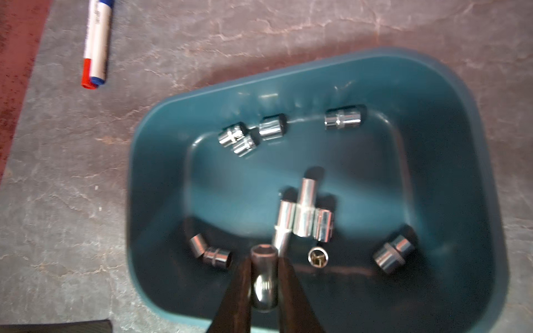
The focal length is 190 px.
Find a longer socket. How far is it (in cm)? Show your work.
Location: (302, 228)
Opposite edges: (301, 236), (310, 179)
Size in pixels = sqrt((310 - 301)^2 + (236 - 179)^2) = 58 px
True size ≈ 4.8 cm
Depth = focal length * true size / size in pixels = 190 * 4.8 / 58 = 15.7 cm
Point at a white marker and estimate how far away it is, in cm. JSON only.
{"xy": [98, 61], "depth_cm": 27.3}
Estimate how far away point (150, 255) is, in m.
0.167
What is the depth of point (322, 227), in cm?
15.9
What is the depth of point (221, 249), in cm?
19.3
